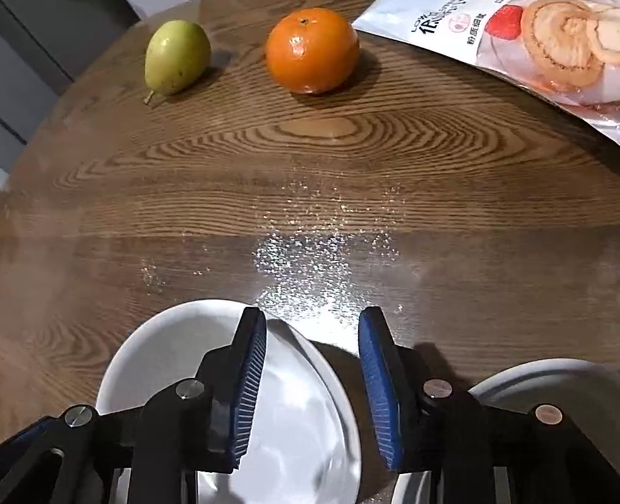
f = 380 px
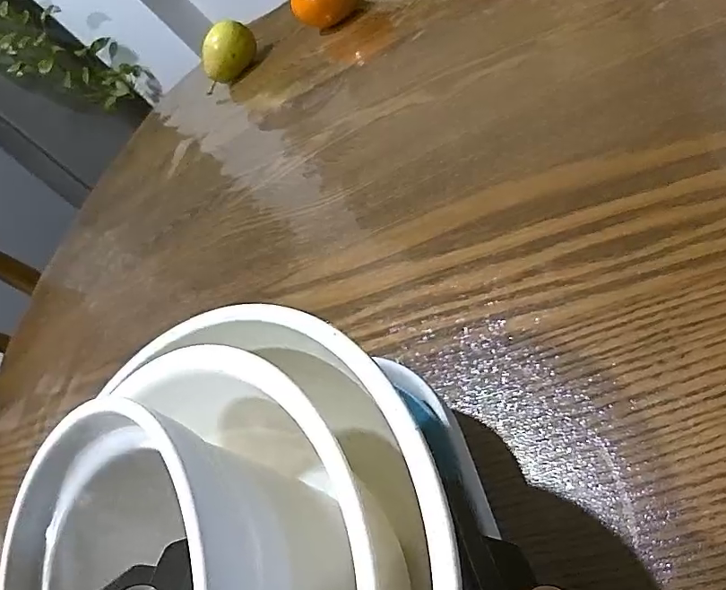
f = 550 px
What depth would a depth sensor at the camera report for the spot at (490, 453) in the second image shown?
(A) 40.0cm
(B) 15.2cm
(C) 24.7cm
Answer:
(B)
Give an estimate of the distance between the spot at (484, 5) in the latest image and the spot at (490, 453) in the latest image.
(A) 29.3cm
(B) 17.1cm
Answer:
(A)
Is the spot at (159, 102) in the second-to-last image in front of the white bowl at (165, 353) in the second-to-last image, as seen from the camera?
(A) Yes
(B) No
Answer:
(B)
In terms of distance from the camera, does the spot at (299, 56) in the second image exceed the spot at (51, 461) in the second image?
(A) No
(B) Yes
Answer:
(B)
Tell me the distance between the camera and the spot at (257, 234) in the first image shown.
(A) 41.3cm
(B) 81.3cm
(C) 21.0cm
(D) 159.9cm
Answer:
(C)
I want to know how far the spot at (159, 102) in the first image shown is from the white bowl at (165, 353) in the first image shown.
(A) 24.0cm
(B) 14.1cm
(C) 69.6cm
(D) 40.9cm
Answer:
(A)
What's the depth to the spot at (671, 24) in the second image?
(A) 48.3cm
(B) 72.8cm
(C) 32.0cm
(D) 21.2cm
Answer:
(D)
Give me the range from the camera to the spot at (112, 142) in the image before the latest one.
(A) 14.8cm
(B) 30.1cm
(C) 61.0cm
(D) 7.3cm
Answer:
(B)
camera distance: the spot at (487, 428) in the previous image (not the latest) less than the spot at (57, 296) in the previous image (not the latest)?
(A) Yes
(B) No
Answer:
(A)
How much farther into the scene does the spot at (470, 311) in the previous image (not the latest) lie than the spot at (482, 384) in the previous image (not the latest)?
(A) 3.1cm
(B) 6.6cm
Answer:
(B)
